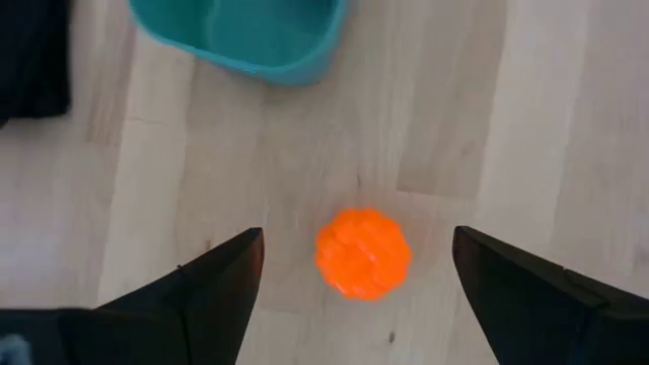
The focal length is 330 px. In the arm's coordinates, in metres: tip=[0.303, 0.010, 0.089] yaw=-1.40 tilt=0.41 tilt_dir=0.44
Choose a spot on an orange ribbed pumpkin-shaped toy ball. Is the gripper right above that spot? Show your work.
Orange ribbed pumpkin-shaped toy ball: at (363, 254)
Where the gripper would land: (359, 218)
Offset right in the image ≈ 0.003 m
Offset up in the image ≈ -0.021 m
Image right, in the arm's axes = (cos(yaw), sin(yaw)) = (cos(-1.40), sin(-1.40)) = (0.170, -0.985)
Image up, in the arm's axes = (-sin(yaw), cos(yaw)) = (0.985, 0.170)
Move = offset right * image right + offset up * image up = 0.003 * (0.170, -0.985) + (-0.021) * (0.985, 0.170) = (-0.020, -0.007) m
Goal = tip + move = (0.303, 0.010) + (-0.020, -0.007) = (0.283, 0.003) m
Length of the move = sqrt((-0.020)^2 + (-0.007)^2) = 0.021 m
Lined up (within 0.02 m)? 0.021 >= 0.02, so no
